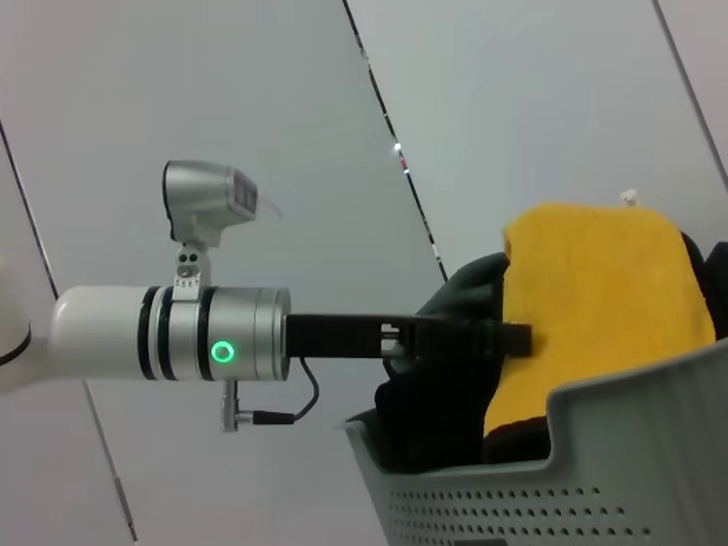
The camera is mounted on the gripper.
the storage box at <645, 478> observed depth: 38 centimeters.
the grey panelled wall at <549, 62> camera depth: 74 centimeters.
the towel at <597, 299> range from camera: 50 centimeters.
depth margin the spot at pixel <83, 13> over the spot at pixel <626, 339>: 38 centimeters.
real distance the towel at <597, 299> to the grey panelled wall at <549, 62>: 32 centimeters.
